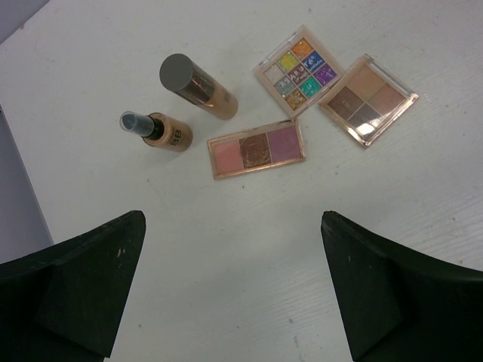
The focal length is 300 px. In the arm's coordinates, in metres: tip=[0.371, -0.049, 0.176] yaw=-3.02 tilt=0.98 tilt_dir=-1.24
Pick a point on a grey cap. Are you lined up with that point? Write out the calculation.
Grey cap: pixel (197, 84)
Where the gripper would land if lowered straight down: (287, 209)
Error right in the picture ≈ -0.056 m
Error up in the picture ≈ 0.104 m
Picture right, in the arm's axes = (cos(yaw), sin(yaw)) = (cos(-3.02), sin(-3.02)) = (-0.993, -0.121)
Picture up, in the arm's axes = (-sin(yaw), cos(yaw)) = (0.121, -0.993)
Move = error right · picture right + error up · picture up = -0.056 · (-0.993, -0.121) + 0.104 · (0.121, -0.993) = (0.068, -0.096) m
New position = tip + move = (0.371, -0.049) + (0.068, -0.096) = (0.439, -0.145) m
Length of the move = √(0.068² + (-0.096)²) = 0.118 m
Lined up (within 0.02 m)? 0.118 ≥ 0.02, so no
